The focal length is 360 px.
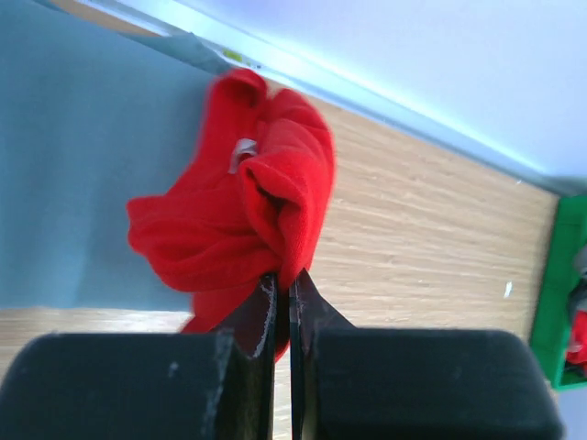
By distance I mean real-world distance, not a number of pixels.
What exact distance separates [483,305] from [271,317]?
0.619 meters

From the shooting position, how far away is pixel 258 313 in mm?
89

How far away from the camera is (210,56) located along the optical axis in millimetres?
306

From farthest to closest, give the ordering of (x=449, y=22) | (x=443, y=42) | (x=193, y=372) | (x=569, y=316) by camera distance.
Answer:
(x=569, y=316) → (x=443, y=42) → (x=449, y=22) → (x=193, y=372)

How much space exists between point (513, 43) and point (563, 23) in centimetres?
3.4

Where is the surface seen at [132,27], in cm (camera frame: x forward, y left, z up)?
(27.9, 12.7, 15.2)

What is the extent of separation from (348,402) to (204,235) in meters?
0.152

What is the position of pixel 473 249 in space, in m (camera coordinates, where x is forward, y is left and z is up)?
(0.568, -0.284, -0.044)

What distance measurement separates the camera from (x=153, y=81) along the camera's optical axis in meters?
0.272

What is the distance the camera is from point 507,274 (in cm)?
62.9

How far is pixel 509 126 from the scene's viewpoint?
46.5 cm

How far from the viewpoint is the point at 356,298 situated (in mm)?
449

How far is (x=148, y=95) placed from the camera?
27.1 cm

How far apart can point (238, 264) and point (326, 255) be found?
0.267m

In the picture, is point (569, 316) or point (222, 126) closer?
point (222, 126)

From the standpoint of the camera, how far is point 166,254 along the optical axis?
18.0cm

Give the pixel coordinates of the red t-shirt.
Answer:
(243, 215)

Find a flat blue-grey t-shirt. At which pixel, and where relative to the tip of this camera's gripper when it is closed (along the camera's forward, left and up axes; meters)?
[83, 165], offset (0.105, 0.147, 0.058)

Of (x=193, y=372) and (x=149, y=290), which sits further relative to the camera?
(x=149, y=290)
